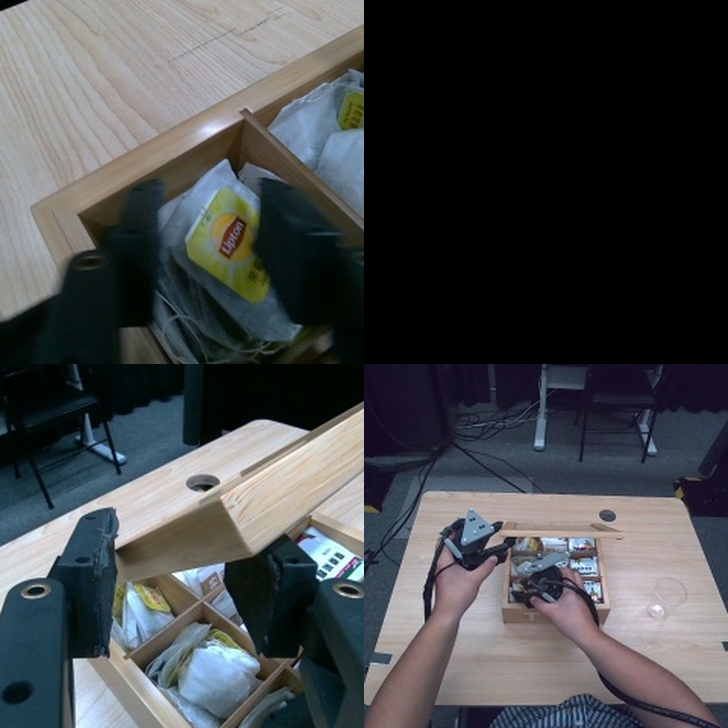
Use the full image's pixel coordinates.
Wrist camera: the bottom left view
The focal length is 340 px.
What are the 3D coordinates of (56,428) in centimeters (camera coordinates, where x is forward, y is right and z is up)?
(216.9, -84.0, 78.7)

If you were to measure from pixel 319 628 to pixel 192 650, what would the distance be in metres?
0.158

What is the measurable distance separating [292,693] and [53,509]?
1619 mm

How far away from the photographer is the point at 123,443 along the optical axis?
212.6cm

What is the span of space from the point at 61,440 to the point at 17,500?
712 mm

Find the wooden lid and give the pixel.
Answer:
(299, 476)

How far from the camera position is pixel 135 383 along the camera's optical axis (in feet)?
8.008

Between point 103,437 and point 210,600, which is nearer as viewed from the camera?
point 210,600

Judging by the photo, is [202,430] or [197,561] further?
[202,430]

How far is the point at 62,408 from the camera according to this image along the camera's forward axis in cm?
149.9

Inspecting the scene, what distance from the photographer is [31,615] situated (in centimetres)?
6.5

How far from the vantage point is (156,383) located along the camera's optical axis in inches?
101.08

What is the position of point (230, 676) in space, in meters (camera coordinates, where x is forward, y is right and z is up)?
(0.213, 0.029, -0.081)

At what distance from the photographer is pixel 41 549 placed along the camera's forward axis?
0.409 m

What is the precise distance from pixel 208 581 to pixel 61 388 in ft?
5.837

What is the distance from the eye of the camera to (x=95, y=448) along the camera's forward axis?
79.64 inches

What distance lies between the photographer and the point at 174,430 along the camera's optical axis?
7.366ft
